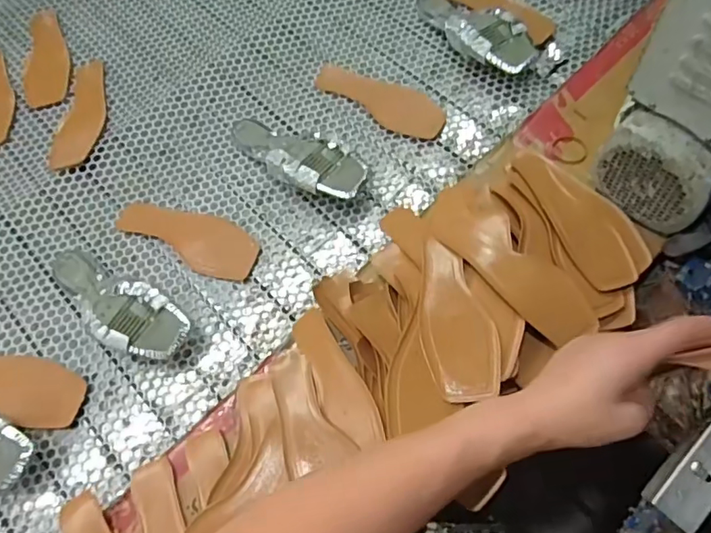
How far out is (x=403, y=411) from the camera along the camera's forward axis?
52.2 cm

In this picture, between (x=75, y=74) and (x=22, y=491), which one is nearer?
(x=22, y=491)

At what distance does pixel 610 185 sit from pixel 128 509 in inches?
26.17

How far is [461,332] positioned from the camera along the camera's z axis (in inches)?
21.94

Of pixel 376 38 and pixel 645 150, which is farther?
pixel 376 38

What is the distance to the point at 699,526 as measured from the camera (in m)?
0.33

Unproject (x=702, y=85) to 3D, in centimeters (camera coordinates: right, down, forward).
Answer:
(33.0, -17.3, 49.8)

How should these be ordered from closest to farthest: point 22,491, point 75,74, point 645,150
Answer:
1. point 645,150
2. point 22,491
3. point 75,74

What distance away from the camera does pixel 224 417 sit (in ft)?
2.03

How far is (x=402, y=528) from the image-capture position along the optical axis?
32.6 centimetres

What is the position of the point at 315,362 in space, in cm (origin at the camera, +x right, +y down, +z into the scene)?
(-4.5, 11.0, 61.3)

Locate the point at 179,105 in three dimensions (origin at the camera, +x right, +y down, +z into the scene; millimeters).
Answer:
(-270, -247, 838)

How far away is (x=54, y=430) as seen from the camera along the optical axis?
66.2 centimetres

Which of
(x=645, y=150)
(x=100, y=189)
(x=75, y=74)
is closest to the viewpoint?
(x=645, y=150)

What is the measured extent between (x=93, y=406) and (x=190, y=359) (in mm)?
127

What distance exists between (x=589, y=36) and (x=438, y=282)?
0.52 metres

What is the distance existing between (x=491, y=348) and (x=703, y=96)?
0.32 metres

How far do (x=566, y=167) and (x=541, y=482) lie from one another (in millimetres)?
751

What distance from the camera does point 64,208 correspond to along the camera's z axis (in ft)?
2.55

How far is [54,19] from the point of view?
3.049 ft

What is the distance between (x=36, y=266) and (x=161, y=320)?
0.23m

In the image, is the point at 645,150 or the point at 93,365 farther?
the point at 93,365

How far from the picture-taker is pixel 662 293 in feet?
2.06
